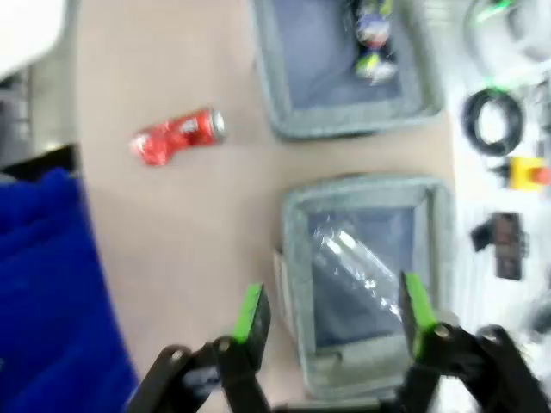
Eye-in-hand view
Operator: Between the spot at pixel (x=244, y=397) and the spot at pixel (x=324, y=321), which is further from where the shot was taken?
Robot: The spot at pixel (x=324, y=321)
Operator: Check whether the distance from the camera to the spot at pixel (x=29, y=100) is below 90cm.
Robot: No
Operator: What is the Euclidean distance between the spot at pixel (x=158, y=323) and the spot at pixel (x=280, y=111)? In cm, please.
Robot: About 38.7cm
Operator: Check whether the distance from the camera to the spot at pixel (x=280, y=111) is below 60cm.
Robot: Yes
Operator: I'm trying to figure out if the spot at pixel (x=535, y=130) or the spot at pixel (x=218, y=70) is closer to the camera. Which?
Robot: The spot at pixel (x=218, y=70)
Operator: In this picture, how far from the camera is the spot at pixel (x=158, y=323)? In cm, please.
Robot: About 47.3cm
Operator: Estimate the distance that separates the spot at pixel (x=218, y=70) and the spot at pixel (x=244, y=397). In cm, please.
Robot: About 42.6cm
